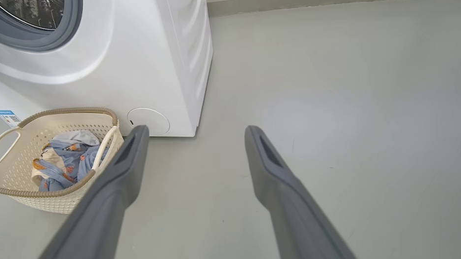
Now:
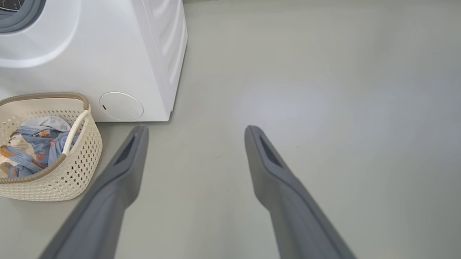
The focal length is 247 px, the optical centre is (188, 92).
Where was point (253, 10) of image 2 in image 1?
[280, 23]
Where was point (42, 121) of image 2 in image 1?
[73, 135]
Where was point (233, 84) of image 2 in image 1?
[261, 99]
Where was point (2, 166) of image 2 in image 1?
[34, 179]
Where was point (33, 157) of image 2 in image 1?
[64, 170]
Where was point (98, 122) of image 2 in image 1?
[125, 136]
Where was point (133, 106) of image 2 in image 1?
[160, 122]
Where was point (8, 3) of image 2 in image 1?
[43, 21]
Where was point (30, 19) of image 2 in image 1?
[65, 39]
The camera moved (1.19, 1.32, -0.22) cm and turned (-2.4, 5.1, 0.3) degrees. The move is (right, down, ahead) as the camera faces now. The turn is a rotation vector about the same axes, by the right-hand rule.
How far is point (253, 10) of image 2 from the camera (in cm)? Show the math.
Same point in image 1: (280, 23)
Lens distortion: small
With the camera's turn undone = (280, 23) rotated by (2.4, -5.1, -0.3) degrees = (256, 13)
Disparity in x = 256 - 253 = 3 px, too small to triangulate
Estimated depth ≈ 100.4 cm
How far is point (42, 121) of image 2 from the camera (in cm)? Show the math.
Same point in image 1: (73, 135)
Lens distortion: small
With the camera's turn undone = (73, 135) rotated by (2.4, -5.1, -0.3) degrees = (46, 127)
Disparity in y = 127 - 121 = 6 px, too small to triangulate
Estimated depth ≈ 53.7 cm
